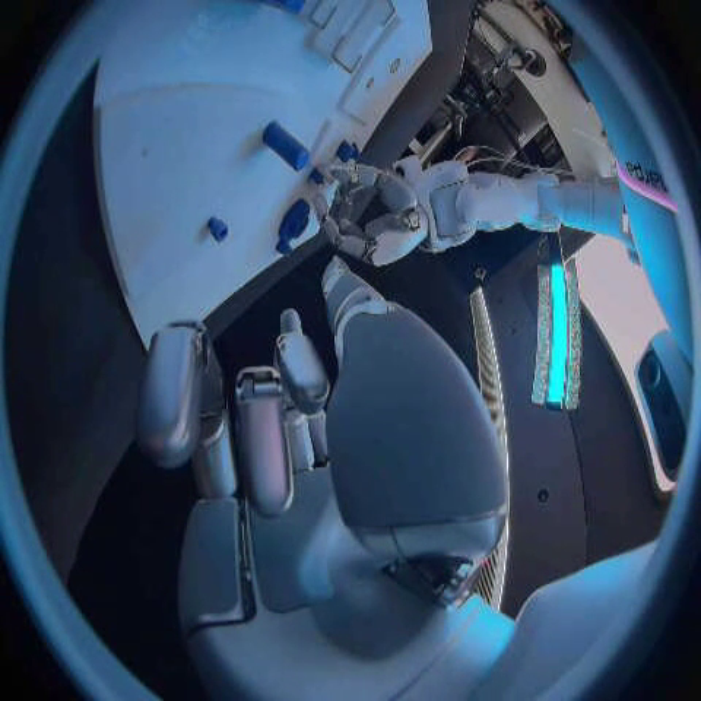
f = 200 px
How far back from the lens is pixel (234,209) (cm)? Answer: Approximately 14.5 centimetres.
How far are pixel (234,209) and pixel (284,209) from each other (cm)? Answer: Around 10.3 centimetres, point to point.
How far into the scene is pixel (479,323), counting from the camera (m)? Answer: The depth is 2.456 metres.
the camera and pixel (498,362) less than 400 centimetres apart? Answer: yep
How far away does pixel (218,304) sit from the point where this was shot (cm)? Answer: 24.4 centimetres or so.
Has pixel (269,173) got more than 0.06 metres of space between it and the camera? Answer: yep
